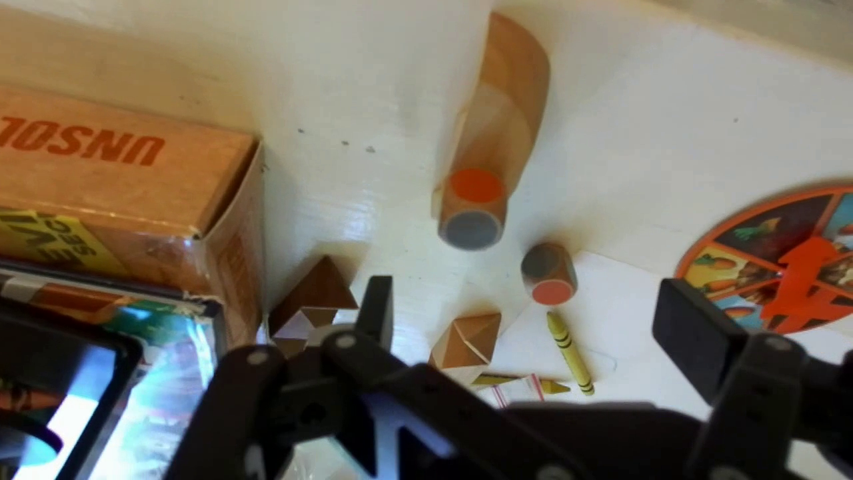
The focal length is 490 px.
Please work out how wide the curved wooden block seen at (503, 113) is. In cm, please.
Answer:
2.3 cm.
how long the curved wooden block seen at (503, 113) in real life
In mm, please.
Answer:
67 mm.
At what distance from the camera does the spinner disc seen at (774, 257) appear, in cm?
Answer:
19.7 cm.
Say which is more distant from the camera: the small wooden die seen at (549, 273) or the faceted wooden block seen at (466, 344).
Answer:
The faceted wooden block.
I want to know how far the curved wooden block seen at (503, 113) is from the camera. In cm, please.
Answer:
13.7 cm.
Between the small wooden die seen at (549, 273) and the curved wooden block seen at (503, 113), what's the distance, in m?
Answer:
0.082 m.
